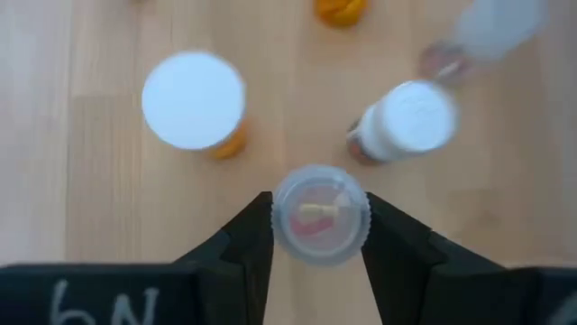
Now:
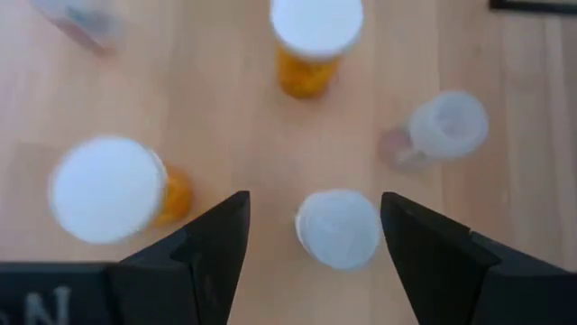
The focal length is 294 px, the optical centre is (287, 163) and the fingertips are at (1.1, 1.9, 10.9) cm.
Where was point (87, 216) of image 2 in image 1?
[177, 126]
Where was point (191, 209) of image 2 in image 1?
[244, 150]
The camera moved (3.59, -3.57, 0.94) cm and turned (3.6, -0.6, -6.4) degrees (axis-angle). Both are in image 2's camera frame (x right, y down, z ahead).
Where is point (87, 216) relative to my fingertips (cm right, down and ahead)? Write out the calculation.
In image 1: (177, 126)
Lens distortion: small
Corrected for the turn = (177, 126) rotated by (-3.6, 0.6, 6.4) degrees = (185, 133)
Shift in x = 185 - 87 = 98 px
Pixels from centre = 185 - 287 = -102 px
Depth = (focal length * move right - pixels from centre * move ahead) / shift = (294 * 3.59 - (-102) * 0.94) / 98 = (1055.46 - (-95.88)) / 98 = 1151.34 / 98 = 11.7 cm
Right of the camera = (x - centre x) * depth / focal length = (87 - 287) * 11.7 / 294 = -8.0 cm
Down from the camera = (y - centre y) * depth / focal length = (216 - 163) * 11.7 / 294 = 2.1 cm
Offset = (right, down, depth) - fingertips = (-8.0, 2.1, 11.7) - (1.1, 1.9, 10.9) = (-9.1, 0.2, 0.8) cm
Between the fingers? no
